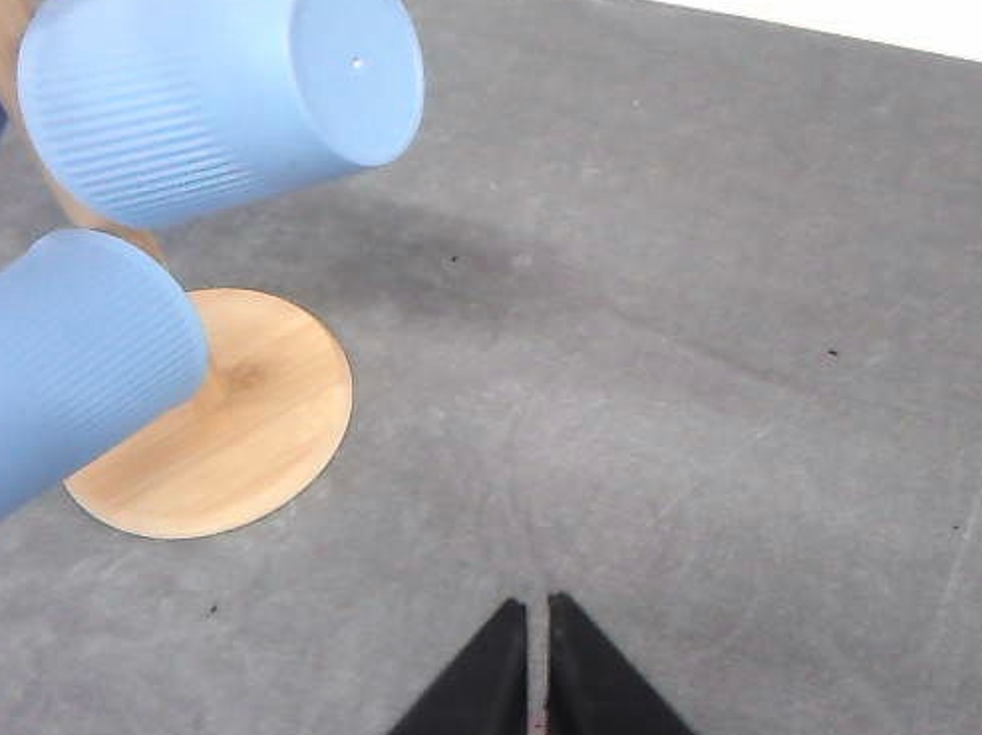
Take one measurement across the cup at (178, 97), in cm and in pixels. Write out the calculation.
Physical span ≈ 12.5 cm
Endpoints: (21, 113), (421, 73)
Span in pixels = sqrt((421 - 21)^2 + (113 - 73)^2) = 402 px
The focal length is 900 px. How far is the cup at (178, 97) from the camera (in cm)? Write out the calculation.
Distance = focal length * physical span / span in pixels = 900 * 12.5 / 402 = 28.0 cm
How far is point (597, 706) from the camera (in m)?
0.092
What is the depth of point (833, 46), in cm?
65.7
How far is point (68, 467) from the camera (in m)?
0.295
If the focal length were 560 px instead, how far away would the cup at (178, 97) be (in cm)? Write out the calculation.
Distance = focal length * physical span / span in pixels = 560 * 12.5 / 402 = 17.4 cm
